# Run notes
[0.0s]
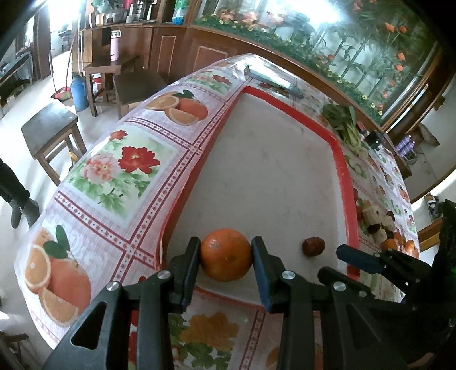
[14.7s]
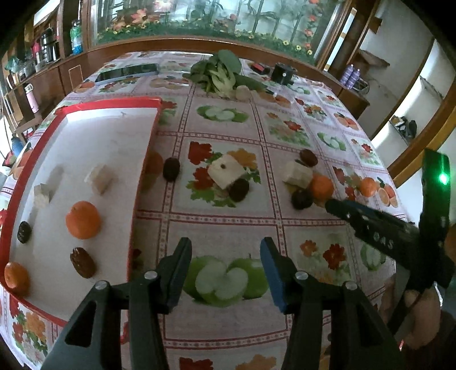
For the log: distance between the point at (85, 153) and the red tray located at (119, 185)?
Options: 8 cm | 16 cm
8 cm
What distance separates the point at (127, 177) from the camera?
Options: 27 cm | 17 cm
17 cm
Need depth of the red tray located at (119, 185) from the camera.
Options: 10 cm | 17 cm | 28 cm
17 cm
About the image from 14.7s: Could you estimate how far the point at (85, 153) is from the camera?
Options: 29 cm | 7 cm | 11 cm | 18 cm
18 cm
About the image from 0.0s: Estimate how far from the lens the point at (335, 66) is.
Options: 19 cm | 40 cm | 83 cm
83 cm
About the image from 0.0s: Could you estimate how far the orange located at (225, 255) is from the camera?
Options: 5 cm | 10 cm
10 cm
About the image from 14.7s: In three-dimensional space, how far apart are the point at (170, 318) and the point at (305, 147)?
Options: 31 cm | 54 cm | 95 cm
31 cm
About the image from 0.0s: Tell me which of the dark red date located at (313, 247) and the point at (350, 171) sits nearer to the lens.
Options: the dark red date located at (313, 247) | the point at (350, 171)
the dark red date located at (313, 247)
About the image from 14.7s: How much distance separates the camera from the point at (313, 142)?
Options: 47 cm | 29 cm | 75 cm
29 cm
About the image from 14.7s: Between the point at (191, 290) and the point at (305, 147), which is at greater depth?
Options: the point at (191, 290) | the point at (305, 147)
the point at (305, 147)
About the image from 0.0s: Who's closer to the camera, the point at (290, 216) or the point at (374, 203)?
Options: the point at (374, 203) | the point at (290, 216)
the point at (290, 216)
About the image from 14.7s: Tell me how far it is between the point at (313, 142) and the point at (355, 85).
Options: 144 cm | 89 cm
144 cm
